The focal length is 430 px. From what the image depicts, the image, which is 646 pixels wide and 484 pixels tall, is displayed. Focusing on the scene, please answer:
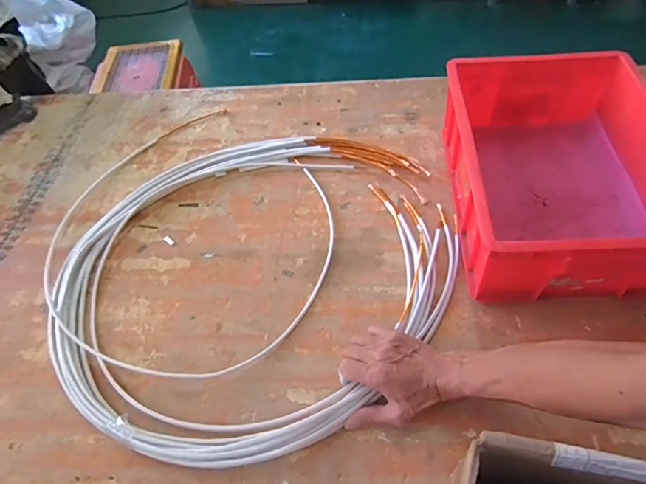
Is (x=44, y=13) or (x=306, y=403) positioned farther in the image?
(x=44, y=13)

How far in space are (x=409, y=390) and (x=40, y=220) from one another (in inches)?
27.73

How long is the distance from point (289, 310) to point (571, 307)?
40.6cm

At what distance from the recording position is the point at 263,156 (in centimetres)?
84.1

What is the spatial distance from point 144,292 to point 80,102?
589 millimetres

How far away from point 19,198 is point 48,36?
170.0cm

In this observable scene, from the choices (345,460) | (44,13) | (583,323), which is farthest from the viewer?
(44,13)

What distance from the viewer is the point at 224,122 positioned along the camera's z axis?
0.93 m

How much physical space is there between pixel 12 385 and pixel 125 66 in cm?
120.0

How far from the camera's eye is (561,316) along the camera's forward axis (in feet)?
1.90

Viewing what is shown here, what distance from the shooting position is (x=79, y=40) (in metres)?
2.34

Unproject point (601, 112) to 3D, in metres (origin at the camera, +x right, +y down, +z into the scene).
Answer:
(0.521, -0.242, 0.767)

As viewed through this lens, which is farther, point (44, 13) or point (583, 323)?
point (44, 13)

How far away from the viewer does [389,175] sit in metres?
0.77

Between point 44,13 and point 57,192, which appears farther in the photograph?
point 44,13

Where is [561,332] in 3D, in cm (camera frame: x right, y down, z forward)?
(32.8, 12.5, 56.8)

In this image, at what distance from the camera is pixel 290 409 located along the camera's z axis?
55.2cm

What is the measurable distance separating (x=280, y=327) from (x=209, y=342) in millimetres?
101

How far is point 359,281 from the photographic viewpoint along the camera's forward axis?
0.66 meters

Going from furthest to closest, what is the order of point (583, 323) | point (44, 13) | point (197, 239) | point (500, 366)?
point (44, 13)
point (197, 239)
point (583, 323)
point (500, 366)

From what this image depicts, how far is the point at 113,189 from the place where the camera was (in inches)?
33.19

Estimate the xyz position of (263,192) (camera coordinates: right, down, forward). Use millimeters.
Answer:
(-106, -88, 788)

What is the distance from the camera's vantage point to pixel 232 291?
0.67 m
